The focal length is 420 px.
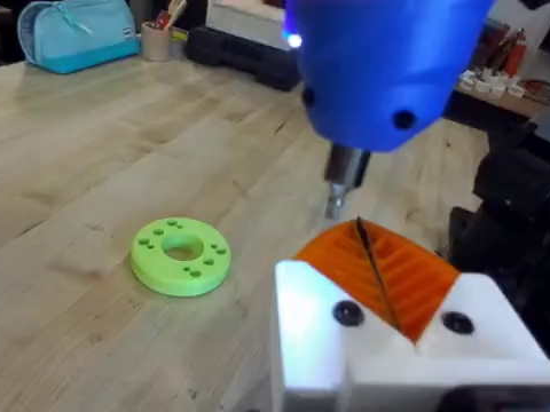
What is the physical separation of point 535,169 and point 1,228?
0.495 m

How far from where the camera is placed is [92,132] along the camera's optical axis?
540 millimetres

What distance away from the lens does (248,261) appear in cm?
40.7

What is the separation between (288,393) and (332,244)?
0.213ft

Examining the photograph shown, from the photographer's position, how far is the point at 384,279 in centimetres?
13.2

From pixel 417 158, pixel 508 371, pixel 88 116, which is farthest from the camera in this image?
pixel 417 158

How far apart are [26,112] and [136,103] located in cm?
15.4

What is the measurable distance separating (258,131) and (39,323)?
43.4 centimetres

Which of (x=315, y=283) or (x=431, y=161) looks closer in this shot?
(x=315, y=283)

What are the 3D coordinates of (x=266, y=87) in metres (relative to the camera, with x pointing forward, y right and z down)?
(0.824, -0.018, -0.233)

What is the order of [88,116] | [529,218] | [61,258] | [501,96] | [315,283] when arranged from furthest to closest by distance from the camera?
[501,96], [88,116], [529,218], [61,258], [315,283]

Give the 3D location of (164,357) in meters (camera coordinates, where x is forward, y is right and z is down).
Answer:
(0.302, -0.081, 0.112)

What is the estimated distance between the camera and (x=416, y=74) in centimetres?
9.8

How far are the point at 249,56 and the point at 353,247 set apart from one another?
2.448 ft

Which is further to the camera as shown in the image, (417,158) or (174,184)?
(417,158)

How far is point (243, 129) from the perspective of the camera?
64.2 centimetres

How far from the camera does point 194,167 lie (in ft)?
1.719

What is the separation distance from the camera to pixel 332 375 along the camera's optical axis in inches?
3.77

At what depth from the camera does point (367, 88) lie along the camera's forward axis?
0.101 meters

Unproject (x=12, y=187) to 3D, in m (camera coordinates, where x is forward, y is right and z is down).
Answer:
(0.416, -0.269, -0.019)

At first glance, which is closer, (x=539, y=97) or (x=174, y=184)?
(x=174, y=184)

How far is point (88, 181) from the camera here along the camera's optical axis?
451 mm

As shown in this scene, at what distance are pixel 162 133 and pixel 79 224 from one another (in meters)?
0.223
